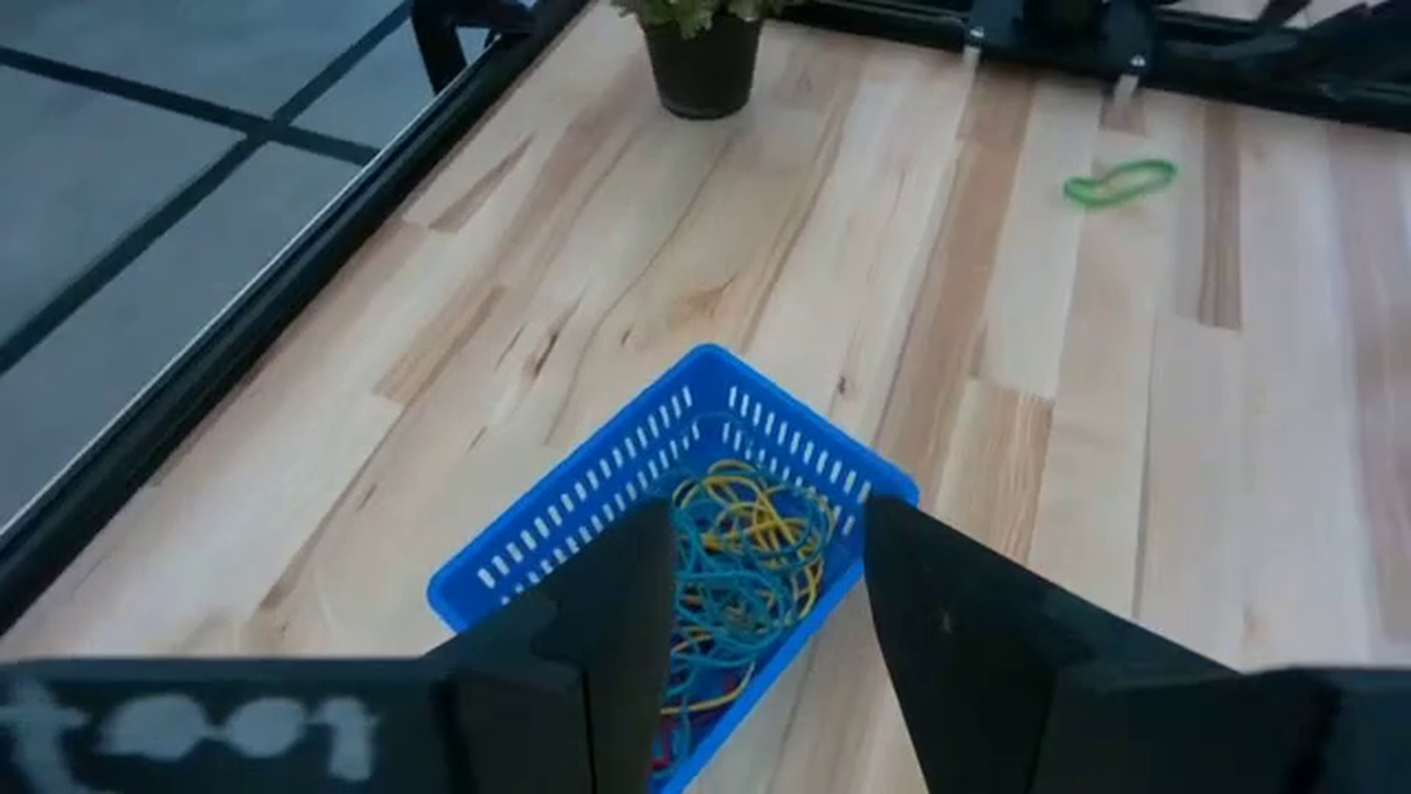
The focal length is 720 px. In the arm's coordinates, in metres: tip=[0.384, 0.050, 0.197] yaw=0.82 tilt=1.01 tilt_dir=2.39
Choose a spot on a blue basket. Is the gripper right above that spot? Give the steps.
Blue basket: pixel (766, 431)
Where the gripper would land: (741, 781)
Offset right in the picture ≈ 0.013 m
Offset up in the picture ≈ 0.130 m
Picture right, in the arm's axes = (cos(yaw), sin(yaw)) = (cos(0.82), sin(0.82)) = (0.682, 0.731)
Picture up, in the arm's axes = (-sin(yaw), cos(yaw)) = (-0.731, 0.682)
Move = offset right × picture right + offset up × picture up = 0.013 × (0.682, 0.731) + 0.130 × (-0.731, 0.682) = (-0.086, 0.098) m
Goal = tip + move = (0.384, 0.050) + (-0.086, 0.098) = (0.298, 0.148) m
Length of the move = √((-0.086)² + 0.098²) = 0.130 m
Lined up (within 0.02 m)? 0.130 ≥ 0.02, so no
